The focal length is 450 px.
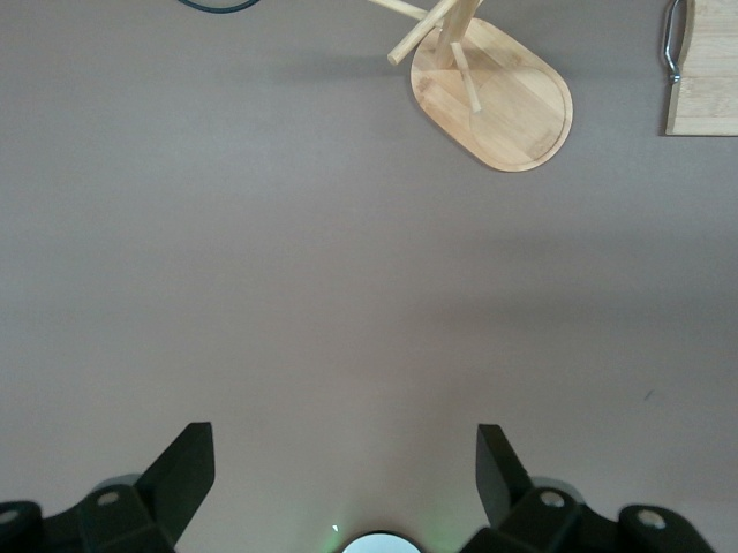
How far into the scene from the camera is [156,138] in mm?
603

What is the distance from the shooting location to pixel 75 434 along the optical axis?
2.318 feet

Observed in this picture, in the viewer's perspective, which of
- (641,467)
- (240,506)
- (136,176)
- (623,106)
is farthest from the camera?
(240,506)

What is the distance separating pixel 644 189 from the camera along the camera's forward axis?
0.58 m

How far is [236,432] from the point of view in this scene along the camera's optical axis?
0.69 meters

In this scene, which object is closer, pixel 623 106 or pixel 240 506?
pixel 623 106

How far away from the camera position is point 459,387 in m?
0.65

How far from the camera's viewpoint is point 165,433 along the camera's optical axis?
2.288 ft

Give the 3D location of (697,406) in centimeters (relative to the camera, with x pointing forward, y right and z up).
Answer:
(63.9, 46.8, -18.0)

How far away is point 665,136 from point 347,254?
43.9 cm

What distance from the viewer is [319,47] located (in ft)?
1.86

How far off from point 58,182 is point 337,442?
551 mm

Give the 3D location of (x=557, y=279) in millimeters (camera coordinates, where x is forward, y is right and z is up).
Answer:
(612, 254, 3)

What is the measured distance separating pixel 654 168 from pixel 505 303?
25.7 cm

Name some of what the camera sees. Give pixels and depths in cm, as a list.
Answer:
- rack [502, 92]: 55.9 cm

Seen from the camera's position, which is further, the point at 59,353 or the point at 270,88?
the point at 59,353

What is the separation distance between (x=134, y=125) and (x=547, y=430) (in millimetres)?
727

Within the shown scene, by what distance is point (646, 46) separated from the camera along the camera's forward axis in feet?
1.79
